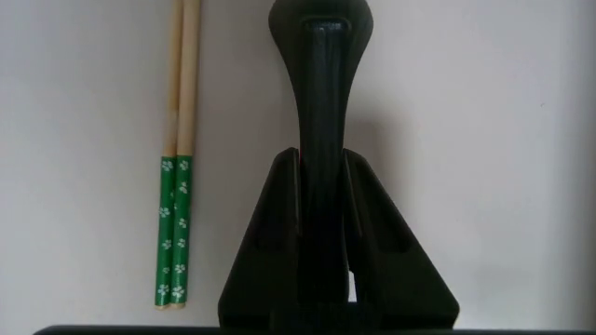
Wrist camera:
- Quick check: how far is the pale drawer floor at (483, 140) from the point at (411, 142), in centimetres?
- 3.8 centimetres
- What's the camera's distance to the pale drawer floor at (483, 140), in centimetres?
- 16.1 centimetres
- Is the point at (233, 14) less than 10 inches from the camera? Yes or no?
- yes
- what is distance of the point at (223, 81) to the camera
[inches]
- 6.4 inches
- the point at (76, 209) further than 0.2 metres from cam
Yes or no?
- no
